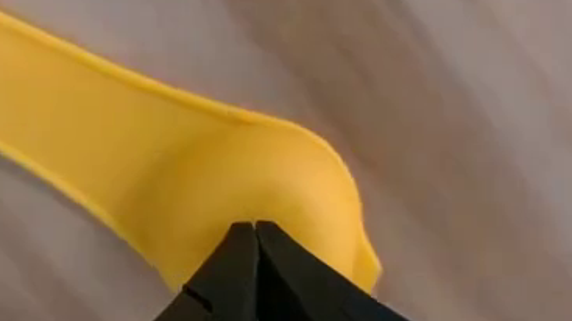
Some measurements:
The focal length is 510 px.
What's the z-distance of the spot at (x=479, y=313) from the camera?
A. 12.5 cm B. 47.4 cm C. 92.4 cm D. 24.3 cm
A
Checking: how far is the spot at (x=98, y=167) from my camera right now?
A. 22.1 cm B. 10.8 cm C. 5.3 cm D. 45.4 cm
B
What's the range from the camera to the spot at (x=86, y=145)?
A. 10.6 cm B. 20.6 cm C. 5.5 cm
A
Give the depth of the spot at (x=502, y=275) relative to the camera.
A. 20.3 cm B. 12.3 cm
B
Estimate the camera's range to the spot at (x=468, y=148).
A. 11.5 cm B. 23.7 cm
A
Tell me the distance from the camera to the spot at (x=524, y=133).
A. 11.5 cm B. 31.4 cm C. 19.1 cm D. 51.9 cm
A
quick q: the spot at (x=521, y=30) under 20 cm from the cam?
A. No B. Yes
B
